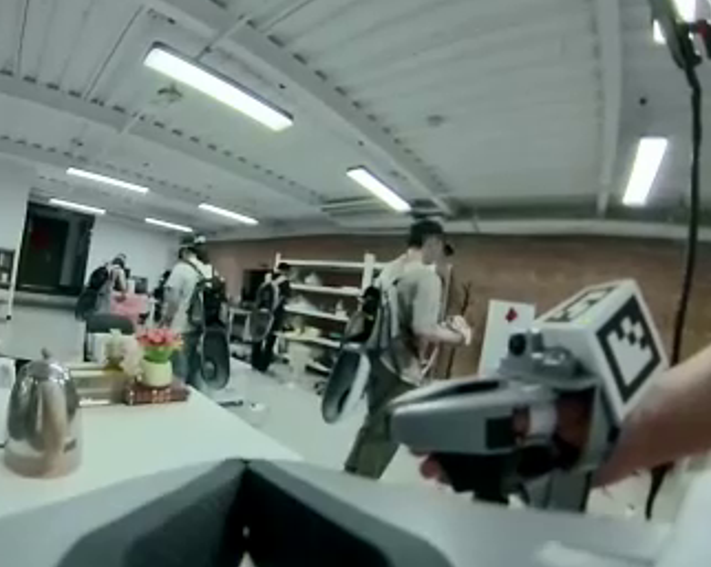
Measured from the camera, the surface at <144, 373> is 34 in away.
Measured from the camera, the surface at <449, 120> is 117 in away.
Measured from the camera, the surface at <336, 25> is 75 in away.
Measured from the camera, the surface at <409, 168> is 146 in away.
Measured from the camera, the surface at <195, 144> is 137 in away.
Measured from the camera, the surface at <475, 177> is 161 in away.
